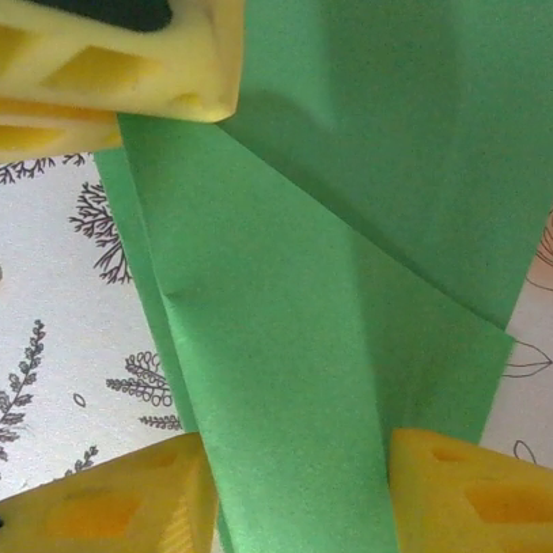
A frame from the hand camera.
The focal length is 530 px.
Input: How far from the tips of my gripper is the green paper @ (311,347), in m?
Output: I'd put it at 0.019 m.
